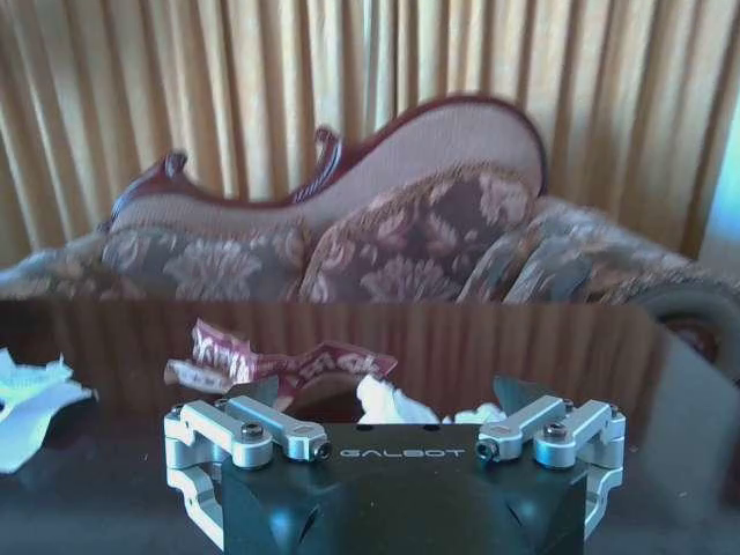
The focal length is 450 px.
How much distance separates the camera from the spot at pixel (711, 318), in metres? Answer: 0.87
I need the actual distance from the spot at pixel (88, 80) to the spot at pixel (465, 178), not the on-screen one. In metres, please. Answer: 1.86
Find the real distance, not the image one, between the spot at pixel (711, 318) and the spot at pixel (58, 31). In metres, please. Answer: 2.64
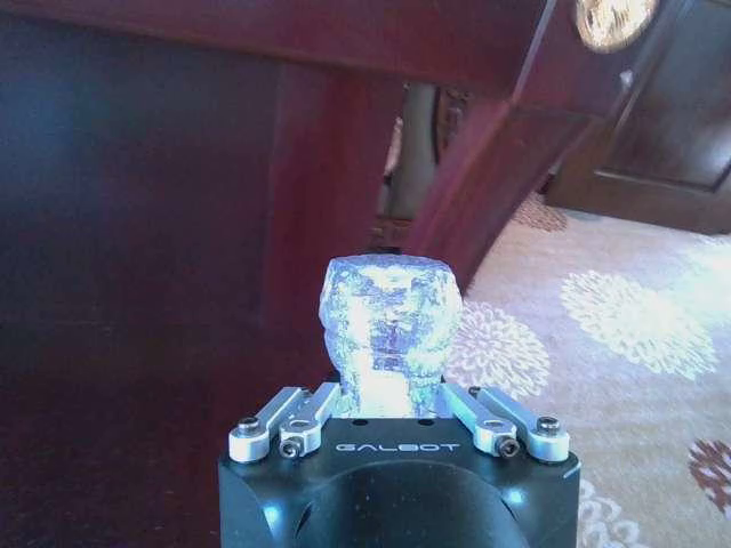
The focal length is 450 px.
How much distance separates the camera from the spot at pixel (700, 482), in metres? Answer: 0.87
I need the actual distance from the spot at pixel (313, 121) to the spot at pixel (244, 328), not the on-screen one. In metres, please. Answer: 0.41
Find the real distance, not the image one, between the spot at pixel (700, 482) and the spot at pixel (425, 166). In metres, please. Answer: 0.85
